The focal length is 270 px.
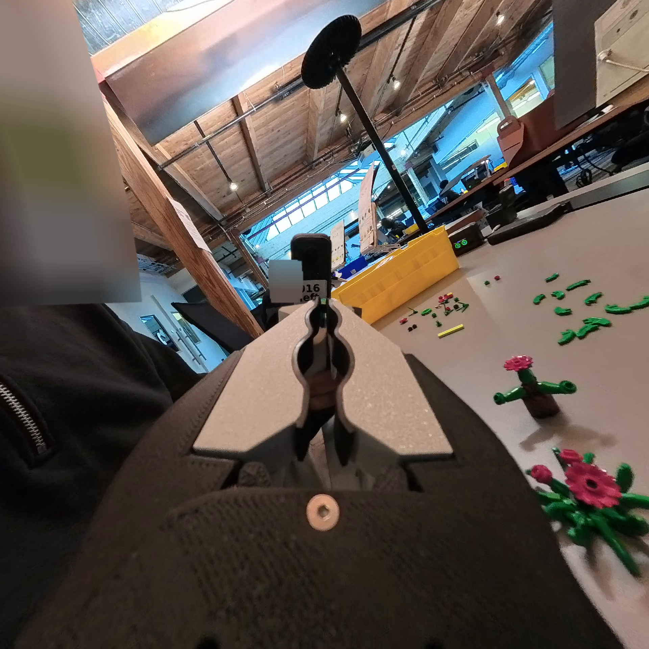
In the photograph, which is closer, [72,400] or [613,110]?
[72,400]

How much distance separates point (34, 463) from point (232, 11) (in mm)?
3056

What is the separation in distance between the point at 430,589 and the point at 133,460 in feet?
0.209

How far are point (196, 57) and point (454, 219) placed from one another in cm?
267.0

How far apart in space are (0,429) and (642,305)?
1.468ft

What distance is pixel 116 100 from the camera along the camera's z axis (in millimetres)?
2113

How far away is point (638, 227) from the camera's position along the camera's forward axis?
1.018 ft

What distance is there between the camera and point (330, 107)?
16.271 feet

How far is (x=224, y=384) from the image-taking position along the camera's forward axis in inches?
3.19

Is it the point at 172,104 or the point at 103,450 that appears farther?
the point at 172,104

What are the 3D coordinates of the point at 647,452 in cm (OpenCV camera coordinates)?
(14.4, 5.7, 12.2)

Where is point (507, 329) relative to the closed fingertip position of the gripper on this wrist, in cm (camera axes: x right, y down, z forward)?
(18.7, 2.0, 12.5)

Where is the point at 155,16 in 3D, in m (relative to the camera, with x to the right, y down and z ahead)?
(-1.101, -2.003, 1.772)

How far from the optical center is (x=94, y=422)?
231 mm

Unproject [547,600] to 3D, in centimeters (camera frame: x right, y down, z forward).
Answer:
(3.3, 4.1, 4.0)

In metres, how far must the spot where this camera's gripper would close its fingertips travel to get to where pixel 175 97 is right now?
2.909

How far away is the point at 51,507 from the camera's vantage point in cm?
17.4

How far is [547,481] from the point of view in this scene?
4.46 inches

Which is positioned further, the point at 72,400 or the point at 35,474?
the point at 72,400

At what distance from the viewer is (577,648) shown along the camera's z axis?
0.036 m

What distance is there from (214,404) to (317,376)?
170 millimetres

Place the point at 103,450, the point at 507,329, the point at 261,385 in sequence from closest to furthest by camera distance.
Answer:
the point at 261,385 < the point at 103,450 < the point at 507,329

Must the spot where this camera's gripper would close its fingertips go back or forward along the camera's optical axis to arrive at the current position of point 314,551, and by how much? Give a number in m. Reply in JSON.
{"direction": "back", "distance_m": 0.108}

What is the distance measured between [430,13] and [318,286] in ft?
20.488

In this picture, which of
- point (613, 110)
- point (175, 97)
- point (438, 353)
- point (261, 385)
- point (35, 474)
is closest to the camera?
point (261, 385)

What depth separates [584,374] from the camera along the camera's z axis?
177mm

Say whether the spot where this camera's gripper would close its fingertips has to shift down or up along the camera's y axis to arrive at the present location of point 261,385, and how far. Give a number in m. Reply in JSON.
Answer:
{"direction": "down", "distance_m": 0.033}
